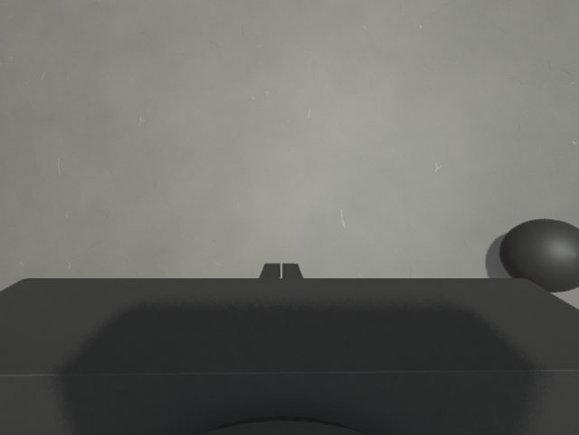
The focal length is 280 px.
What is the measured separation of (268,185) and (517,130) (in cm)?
17.9

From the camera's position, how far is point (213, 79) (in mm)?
224

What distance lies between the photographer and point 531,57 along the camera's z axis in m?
0.20

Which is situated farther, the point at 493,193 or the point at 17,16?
the point at 17,16

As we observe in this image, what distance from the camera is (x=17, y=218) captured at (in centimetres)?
22.4

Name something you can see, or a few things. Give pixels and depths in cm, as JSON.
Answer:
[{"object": "ball", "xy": [543, 254], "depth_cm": 15.1}]

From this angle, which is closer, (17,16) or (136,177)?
(136,177)

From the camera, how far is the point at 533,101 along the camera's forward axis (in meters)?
0.20

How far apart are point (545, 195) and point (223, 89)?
24.2 cm

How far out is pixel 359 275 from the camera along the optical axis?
0.20 metres

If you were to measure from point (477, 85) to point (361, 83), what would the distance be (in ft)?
0.27

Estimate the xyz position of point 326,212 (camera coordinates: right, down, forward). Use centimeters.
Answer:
(2.6, -0.4, 20.3)

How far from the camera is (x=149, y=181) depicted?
21.8 centimetres

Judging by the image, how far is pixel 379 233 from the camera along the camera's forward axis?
0.648 ft

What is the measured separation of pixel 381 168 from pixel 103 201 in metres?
0.21

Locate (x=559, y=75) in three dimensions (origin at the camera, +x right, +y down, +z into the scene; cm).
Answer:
(19.1, -10.0, 20.0)

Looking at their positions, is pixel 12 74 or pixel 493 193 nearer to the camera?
pixel 493 193

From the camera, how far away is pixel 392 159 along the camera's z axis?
20.3 centimetres
